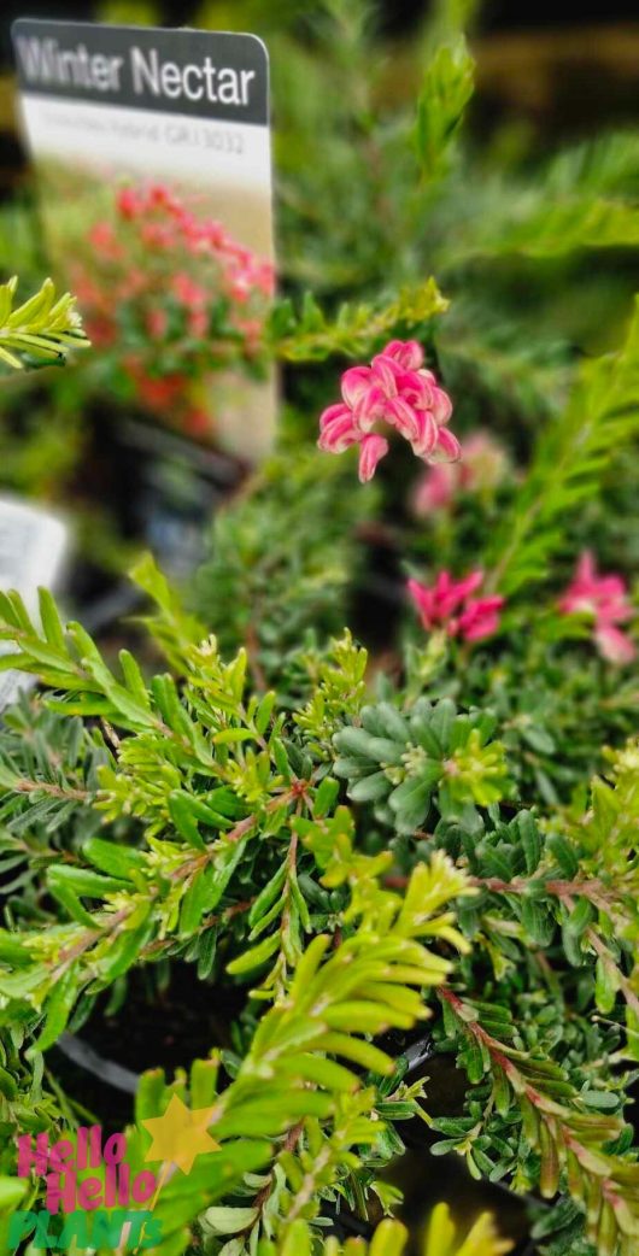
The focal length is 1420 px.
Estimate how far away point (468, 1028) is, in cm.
29.5
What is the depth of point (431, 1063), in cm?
30.0
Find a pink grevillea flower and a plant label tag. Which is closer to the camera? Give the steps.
Pink grevillea flower: pixel (391, 409), depth ≈ 29.8 cm
Plant label tag: pixel (159, 215), depth ≈ 40.3 cm
Comparison: 29.8 < 40.3
Closer to the camera: pink grevillea flower
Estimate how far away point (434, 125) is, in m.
0.35
